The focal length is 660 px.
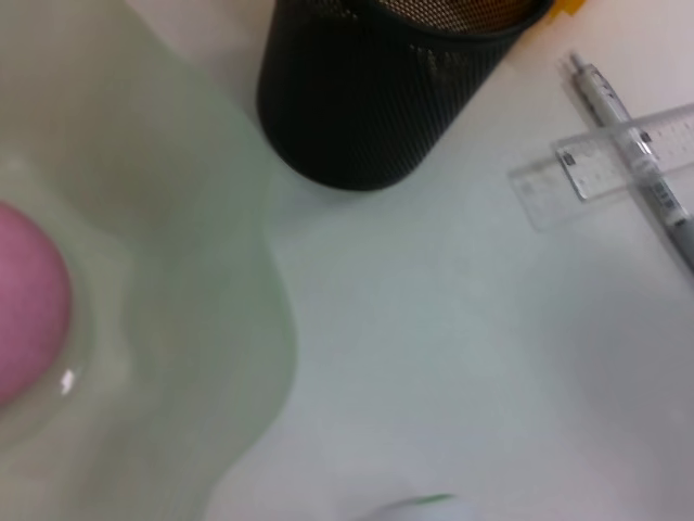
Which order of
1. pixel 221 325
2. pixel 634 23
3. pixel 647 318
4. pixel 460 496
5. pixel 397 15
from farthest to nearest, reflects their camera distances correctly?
pixel 634 23 > pixel 647 318 > pixel 460 496 > pixel 221 325 > pixel 397 15

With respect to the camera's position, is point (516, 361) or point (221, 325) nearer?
point (221, 325)

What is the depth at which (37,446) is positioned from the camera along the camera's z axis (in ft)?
0.72

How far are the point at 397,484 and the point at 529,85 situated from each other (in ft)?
0.64

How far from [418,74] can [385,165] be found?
2.46 inches

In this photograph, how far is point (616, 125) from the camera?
0.31 m

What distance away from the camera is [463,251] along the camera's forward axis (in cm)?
28.1

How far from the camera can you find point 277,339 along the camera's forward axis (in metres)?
0.20

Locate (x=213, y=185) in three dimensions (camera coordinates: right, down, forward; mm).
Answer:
(-42, -26, 219)

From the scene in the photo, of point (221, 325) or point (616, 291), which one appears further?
point (616, 291)

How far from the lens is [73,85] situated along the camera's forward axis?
0.23 metres

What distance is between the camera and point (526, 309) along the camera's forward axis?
0.28 metres

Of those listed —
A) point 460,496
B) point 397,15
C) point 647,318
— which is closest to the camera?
point 397,15

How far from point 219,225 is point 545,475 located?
6.26 inches

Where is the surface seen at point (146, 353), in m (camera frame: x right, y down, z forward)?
(-0.068, 0.032, 0.233)

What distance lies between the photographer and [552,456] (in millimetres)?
263

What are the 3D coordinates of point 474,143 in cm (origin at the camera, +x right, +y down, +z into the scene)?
(6.1, -5.4, 29.9)

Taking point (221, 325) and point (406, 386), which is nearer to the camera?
point (221, 325)

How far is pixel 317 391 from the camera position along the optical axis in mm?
248

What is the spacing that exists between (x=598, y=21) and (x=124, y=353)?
28.0cm

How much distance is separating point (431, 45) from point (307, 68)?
5.0cm

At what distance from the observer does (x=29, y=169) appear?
0.799ft

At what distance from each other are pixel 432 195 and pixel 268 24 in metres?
0.10
